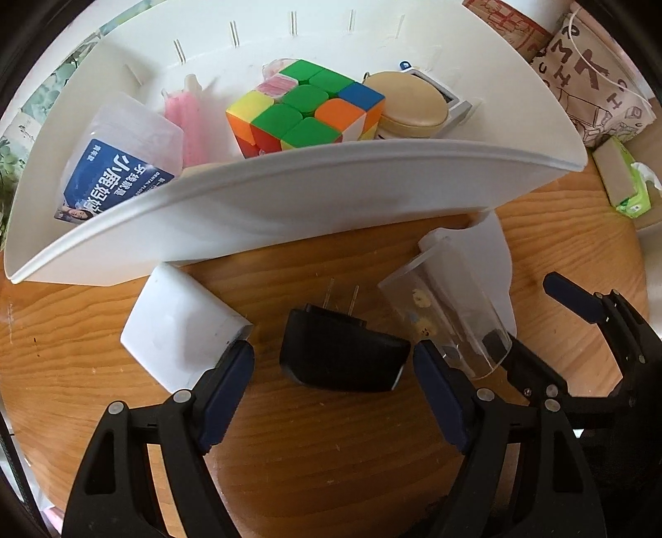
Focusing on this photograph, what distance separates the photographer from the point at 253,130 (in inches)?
3.73

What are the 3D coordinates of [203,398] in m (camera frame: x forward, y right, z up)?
(0.070, -0.043, -0.041)

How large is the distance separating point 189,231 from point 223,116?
0.413 feet

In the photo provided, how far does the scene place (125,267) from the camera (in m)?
0.099

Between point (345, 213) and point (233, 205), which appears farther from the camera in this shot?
point (345, 213)

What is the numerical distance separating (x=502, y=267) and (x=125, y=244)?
0.185m

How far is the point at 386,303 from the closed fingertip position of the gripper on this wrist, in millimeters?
38

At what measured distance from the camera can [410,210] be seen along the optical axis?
0.122 meters

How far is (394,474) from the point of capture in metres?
0.123

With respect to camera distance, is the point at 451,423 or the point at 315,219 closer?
the point at 451,423

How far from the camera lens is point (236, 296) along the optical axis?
0.135 metres

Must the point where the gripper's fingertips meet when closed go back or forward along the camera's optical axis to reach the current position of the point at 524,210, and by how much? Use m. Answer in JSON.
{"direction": "forward", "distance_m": 0.027}

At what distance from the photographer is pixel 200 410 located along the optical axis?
0.214ft

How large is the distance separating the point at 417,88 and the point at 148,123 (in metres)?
0.148

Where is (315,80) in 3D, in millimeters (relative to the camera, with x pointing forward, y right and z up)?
(96, -8, 95)

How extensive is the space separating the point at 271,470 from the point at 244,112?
0.194 m

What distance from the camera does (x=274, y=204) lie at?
0.080m

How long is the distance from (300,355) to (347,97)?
12.0cm

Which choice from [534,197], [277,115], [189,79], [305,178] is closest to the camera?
[305,178]

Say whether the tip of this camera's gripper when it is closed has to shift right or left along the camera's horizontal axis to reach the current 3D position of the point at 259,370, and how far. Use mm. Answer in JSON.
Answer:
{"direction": "left", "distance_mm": 40}

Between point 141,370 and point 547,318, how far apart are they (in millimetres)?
297

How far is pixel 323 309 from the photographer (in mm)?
114

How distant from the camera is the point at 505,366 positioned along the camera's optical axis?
10.1cm

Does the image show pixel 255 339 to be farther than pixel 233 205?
Yes

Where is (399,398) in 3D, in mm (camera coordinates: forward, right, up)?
(132, 39, -70)

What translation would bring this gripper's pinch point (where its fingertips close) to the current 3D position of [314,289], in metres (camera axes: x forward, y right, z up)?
(0.008, -0.009, 0.028)

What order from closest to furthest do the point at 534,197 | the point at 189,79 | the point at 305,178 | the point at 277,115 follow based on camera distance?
the point at 305,178
the point at 277,115
the point at 189,79
the point at 534,197
